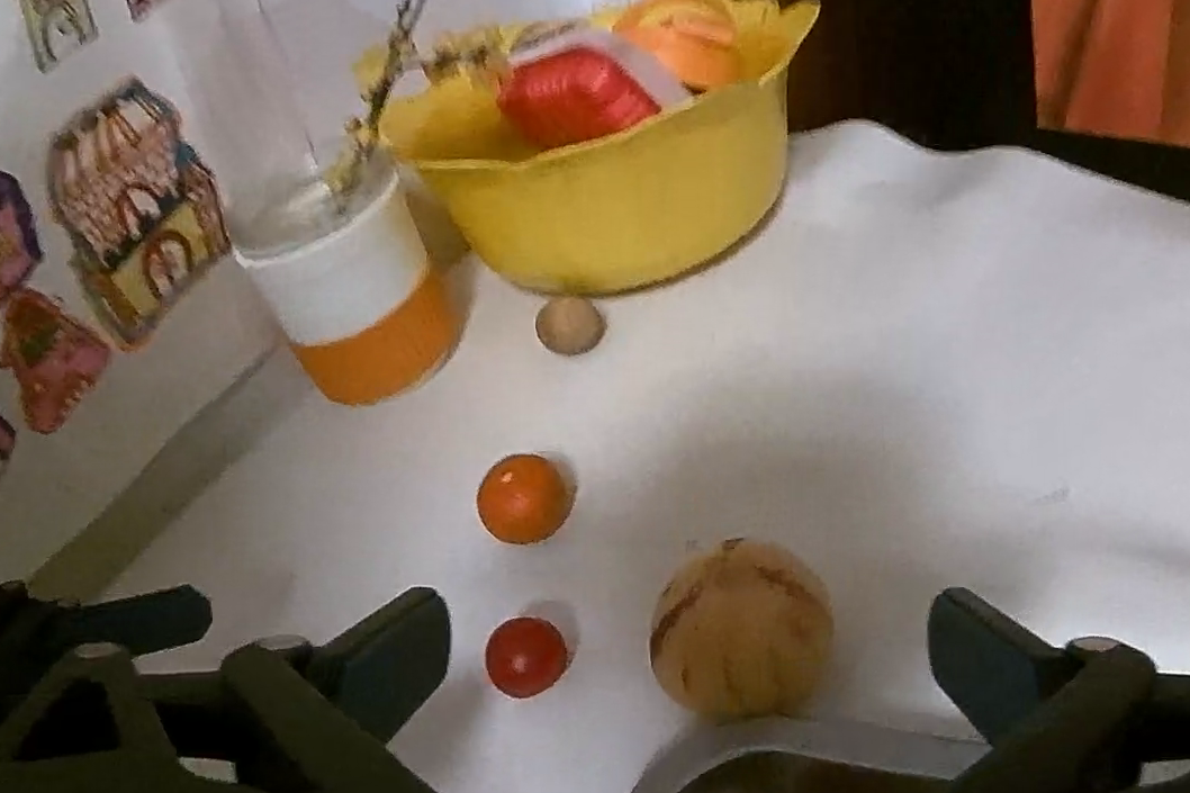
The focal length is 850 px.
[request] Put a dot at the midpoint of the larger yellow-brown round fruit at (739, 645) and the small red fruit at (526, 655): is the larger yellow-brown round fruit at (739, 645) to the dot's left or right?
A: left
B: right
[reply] B
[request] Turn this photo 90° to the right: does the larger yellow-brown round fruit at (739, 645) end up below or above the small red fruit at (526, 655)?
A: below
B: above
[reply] A
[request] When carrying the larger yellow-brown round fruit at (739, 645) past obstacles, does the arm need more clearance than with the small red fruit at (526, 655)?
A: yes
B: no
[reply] A
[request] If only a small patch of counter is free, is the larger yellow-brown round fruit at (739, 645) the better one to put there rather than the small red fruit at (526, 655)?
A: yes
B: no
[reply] B
